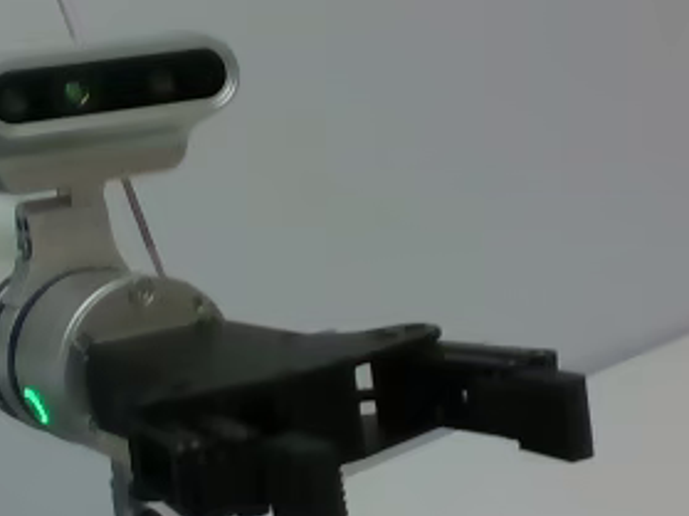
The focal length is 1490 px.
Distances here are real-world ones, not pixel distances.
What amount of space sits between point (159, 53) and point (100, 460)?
43.4cm

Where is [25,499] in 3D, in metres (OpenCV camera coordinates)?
(-0.185, 0.141, 0.857)

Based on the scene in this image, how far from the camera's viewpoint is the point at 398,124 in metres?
0.898

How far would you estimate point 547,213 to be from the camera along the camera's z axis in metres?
0.924

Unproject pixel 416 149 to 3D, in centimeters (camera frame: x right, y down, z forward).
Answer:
(4.2, -6.5, 90.2)

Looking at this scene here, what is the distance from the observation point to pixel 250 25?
87.2 centimetres

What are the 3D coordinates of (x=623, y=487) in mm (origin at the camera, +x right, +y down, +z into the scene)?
(130, 108, 721)

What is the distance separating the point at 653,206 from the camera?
3.078 ft

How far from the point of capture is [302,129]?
34.81 inches

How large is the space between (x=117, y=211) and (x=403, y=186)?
172 mm

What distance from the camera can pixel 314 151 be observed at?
88.7cm

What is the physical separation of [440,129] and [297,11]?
111 mm

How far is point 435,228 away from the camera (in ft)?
2.979

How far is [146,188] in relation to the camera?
865mm

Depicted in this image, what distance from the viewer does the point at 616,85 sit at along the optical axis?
92.7cm

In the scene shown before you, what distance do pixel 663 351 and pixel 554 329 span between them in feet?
0.211

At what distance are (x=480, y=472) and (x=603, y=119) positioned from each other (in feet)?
0.802

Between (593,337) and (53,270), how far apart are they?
1.637ft
